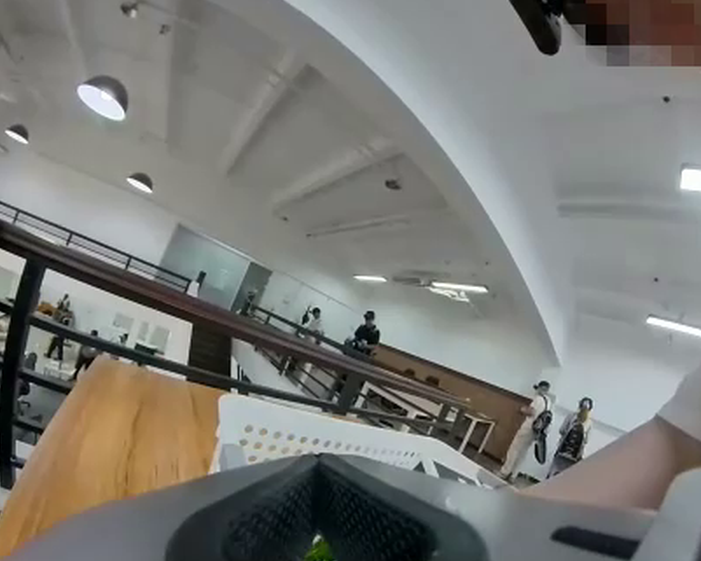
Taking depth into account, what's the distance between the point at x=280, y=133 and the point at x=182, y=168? approx. 3.01 meters
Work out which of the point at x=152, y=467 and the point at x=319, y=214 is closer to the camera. the point at x=152, y=467
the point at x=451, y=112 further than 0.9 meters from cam yes
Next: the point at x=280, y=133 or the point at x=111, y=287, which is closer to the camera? the point at x=111, y=287
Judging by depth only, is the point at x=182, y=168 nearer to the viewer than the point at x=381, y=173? no
